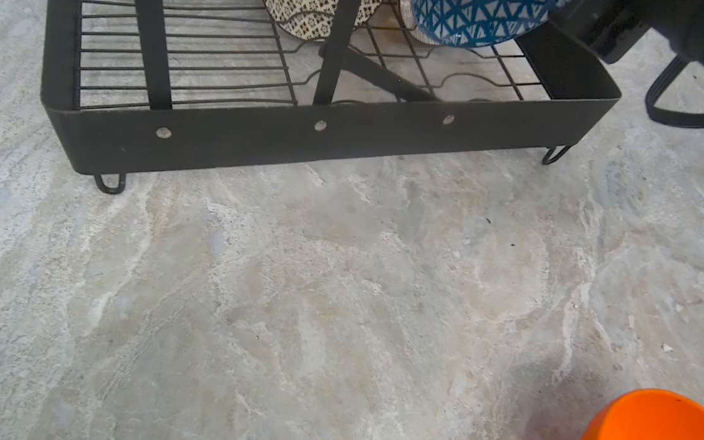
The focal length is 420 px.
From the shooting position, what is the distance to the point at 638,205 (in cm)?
41.2

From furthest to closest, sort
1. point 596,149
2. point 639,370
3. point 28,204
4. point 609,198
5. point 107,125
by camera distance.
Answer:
point 596,149 > point 609,198 > point 639,370 > point 28,204 > point 107,125

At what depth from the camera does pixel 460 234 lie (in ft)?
1.11

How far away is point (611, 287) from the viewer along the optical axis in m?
0.35

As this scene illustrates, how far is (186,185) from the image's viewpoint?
292 millimetres

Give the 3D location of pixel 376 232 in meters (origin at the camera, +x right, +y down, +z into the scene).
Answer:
(0.017, 0.009, 0.316)

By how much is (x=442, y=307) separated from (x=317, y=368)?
10.0 centimetres

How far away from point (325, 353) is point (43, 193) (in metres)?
0.20

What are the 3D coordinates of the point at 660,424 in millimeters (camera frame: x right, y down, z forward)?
(173, 108, 249)

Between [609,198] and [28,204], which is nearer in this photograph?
[28,204]

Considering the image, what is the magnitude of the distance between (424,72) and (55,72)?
0.28 m

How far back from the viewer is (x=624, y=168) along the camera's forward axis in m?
0.43

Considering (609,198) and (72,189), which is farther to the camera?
(609,198)

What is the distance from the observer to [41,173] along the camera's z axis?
26.7 centimetres

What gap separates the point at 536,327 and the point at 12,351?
1.082 feet

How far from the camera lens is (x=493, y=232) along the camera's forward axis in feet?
1.14

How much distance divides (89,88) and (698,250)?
530 mm

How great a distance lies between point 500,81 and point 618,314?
23.3 cm

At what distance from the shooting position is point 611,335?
328 mm

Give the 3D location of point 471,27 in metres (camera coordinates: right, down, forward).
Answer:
(0.088, -0.135, 0.330)

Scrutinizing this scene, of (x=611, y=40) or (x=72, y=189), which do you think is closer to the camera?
(x=611, y=40)

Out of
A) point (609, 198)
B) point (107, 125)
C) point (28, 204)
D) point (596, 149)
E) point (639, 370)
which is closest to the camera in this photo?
point (107, 125)

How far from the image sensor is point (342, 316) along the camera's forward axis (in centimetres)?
27.6
